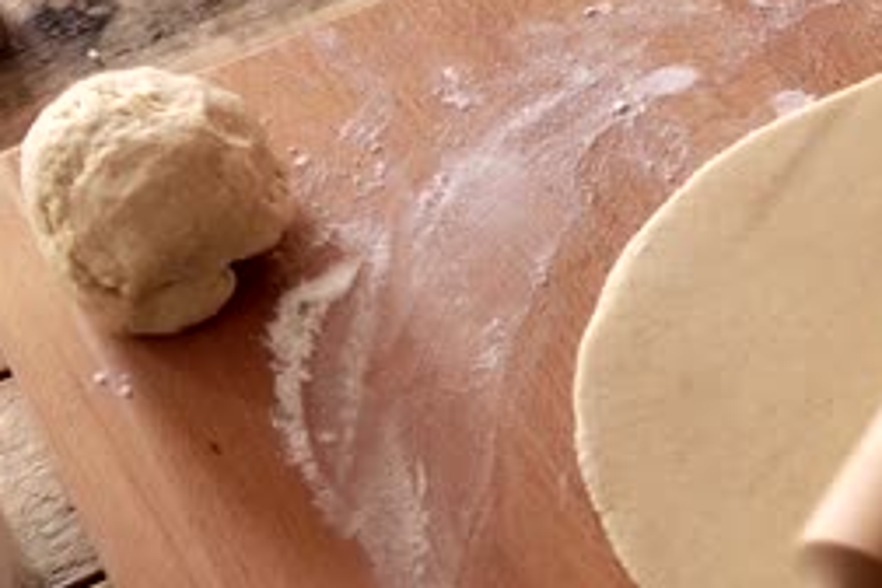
<question>I'm about to grab the ball of dough seen at (152, 194). How wide is it? Use cm. A rough figure will do. Tell me briefly.</question>
<answer>Best guess: 8 cm.</answer>
